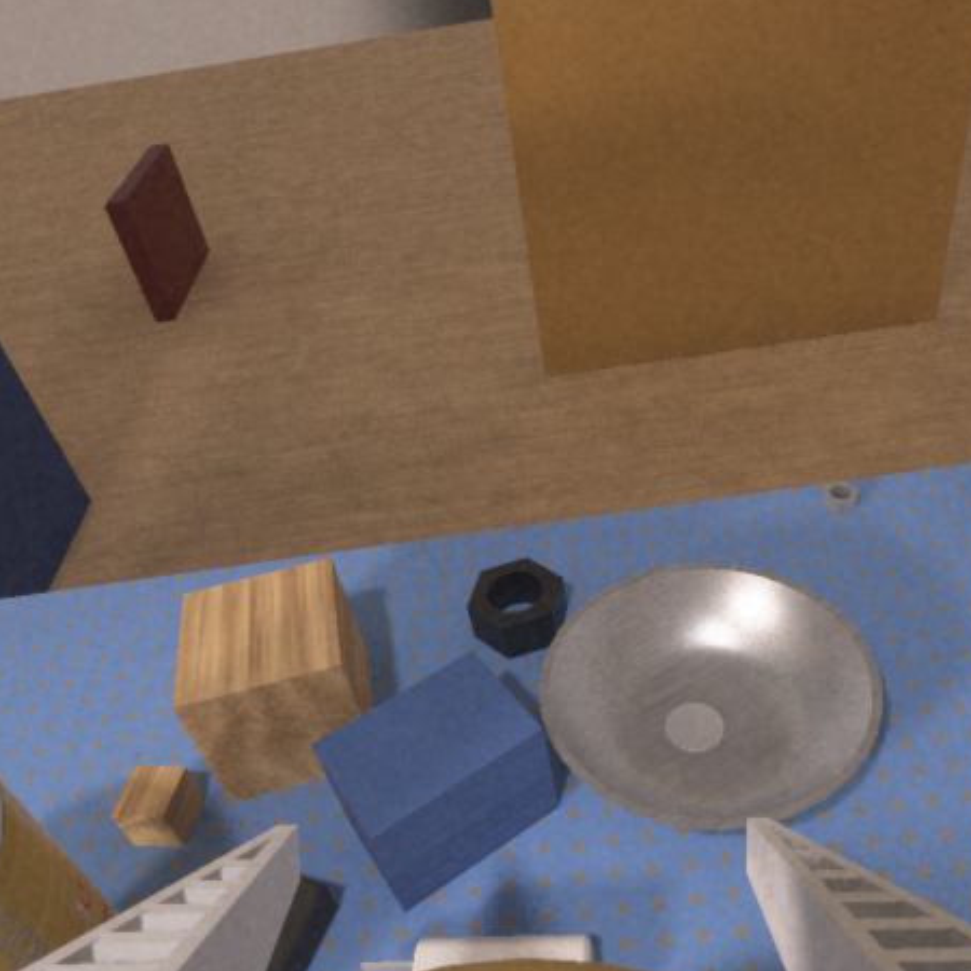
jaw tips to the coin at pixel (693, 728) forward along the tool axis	14.1 centimeters
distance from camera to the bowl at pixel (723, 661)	31.7 centimeters
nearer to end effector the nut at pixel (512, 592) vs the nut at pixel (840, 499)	the nut at pixel (512, 592)
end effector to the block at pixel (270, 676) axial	12.6 centimeters
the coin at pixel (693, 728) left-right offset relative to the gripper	5.5 centimeters right
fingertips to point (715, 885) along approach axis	10.3 centimeters
